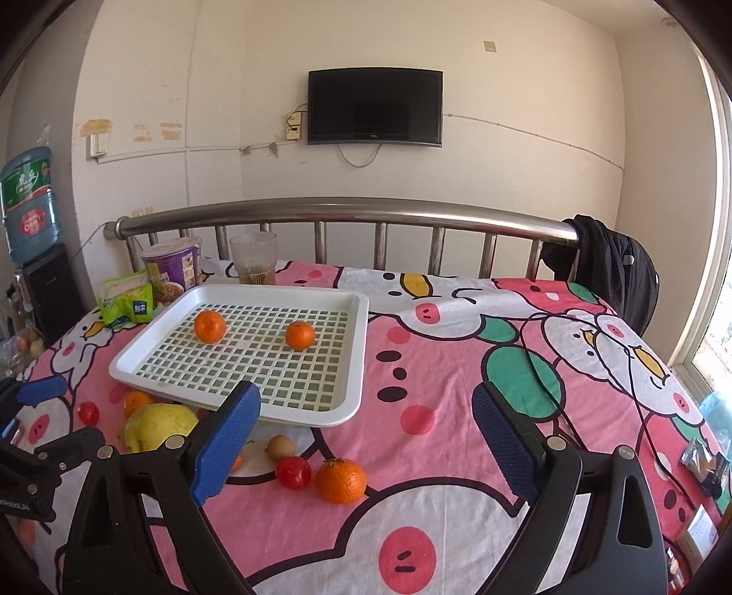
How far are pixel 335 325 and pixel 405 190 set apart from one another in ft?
4.467

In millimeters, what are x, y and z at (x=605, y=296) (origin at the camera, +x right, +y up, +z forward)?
(598, 23, 506)

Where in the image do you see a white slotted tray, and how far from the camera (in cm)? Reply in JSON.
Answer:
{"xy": [352, 365], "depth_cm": 28.4}

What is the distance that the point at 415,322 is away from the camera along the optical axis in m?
0.428

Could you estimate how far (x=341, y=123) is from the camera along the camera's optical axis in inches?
52.01

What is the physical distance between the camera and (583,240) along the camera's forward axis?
54.9 centimetres

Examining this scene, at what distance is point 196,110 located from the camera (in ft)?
3.223

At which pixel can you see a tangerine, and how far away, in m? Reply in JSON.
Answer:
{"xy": [341, 479], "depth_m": 0.173}

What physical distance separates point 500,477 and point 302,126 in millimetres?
1761

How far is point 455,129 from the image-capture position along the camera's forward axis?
1314 millimetres

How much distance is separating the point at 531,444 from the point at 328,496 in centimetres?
16.7

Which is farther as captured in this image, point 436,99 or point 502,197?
point 502,197

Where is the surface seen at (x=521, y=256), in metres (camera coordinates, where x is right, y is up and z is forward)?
(1.025, 0.324, 1.601)

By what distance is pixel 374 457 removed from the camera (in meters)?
0.225

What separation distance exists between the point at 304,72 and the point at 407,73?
60.8cm

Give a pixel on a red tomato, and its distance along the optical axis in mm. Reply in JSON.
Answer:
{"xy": [292, 472], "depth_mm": 185}

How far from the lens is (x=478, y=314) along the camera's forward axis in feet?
1.488

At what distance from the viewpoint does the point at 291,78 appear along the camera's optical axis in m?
1.245

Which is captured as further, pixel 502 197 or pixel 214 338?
pixel 502 197

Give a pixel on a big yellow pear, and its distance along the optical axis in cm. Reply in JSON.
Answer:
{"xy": [155, 424], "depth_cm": 16.1}

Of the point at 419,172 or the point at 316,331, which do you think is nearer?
the point at 316,331
